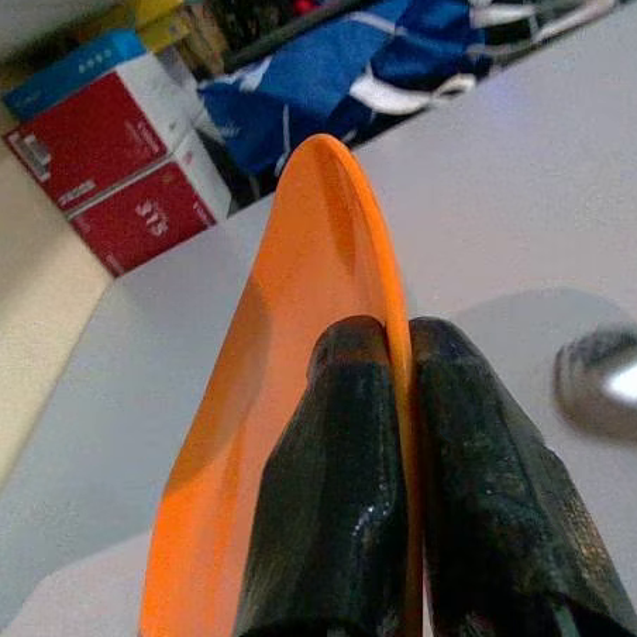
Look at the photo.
Which side of centre would the red box seen at 134,130 appear on in a copy of this photo wrongly mirrored left-to-right twice, left or right?
Answer: left
In a horizontally flipped print of this photo, which half, right or left, should you tell a friend to check for the red box seen at 134,130?
Answer: right
